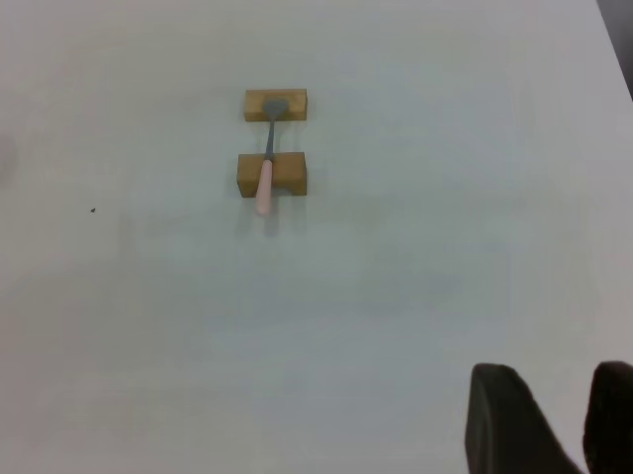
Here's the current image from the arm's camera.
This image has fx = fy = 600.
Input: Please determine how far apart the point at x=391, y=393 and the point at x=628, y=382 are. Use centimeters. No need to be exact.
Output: Roughly 35 centimeters in a straight line.
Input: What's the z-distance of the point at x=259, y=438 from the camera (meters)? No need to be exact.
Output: It's roughly 0.45 meters from the lens.
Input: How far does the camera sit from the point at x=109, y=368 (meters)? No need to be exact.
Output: 0.48 meters from the camera.
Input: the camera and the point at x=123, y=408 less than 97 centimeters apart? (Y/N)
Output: Y
